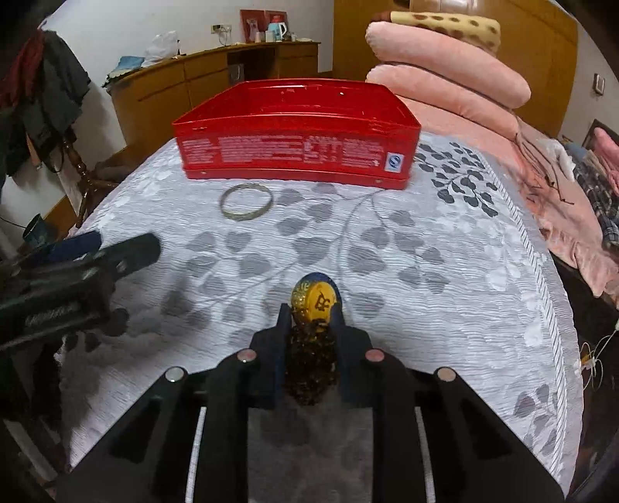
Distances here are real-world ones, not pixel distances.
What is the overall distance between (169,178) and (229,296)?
190mm

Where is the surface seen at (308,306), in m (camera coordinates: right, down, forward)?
(-0.001, 0.026, 0.118)

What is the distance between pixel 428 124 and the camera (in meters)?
0.56

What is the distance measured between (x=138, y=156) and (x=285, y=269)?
1801mm

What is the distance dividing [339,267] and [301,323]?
0.06 meters

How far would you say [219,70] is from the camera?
1.23m

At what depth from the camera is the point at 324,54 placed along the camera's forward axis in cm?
267.1

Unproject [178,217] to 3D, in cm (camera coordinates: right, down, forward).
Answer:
(-12.1, -3.4, 19.4)

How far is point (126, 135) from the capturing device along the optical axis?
46.25 inches

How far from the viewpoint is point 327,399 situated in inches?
4.19

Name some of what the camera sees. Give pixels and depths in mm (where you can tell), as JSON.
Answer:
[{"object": "metal bangle", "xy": [246, 202]}, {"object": "bed", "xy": [445, 240], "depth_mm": 177}, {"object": "red box", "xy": [298, 155], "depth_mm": 203}, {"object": "yellow charm", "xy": [315, 304], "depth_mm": 119}]

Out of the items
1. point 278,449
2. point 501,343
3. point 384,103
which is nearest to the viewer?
point 278,449

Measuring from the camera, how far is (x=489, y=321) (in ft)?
0.42

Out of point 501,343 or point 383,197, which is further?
point 383,197

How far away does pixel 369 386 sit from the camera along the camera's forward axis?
0.209 feet

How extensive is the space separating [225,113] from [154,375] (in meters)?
0.34

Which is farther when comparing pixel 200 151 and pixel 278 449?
pixel 200 151

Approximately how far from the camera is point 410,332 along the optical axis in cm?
12.9
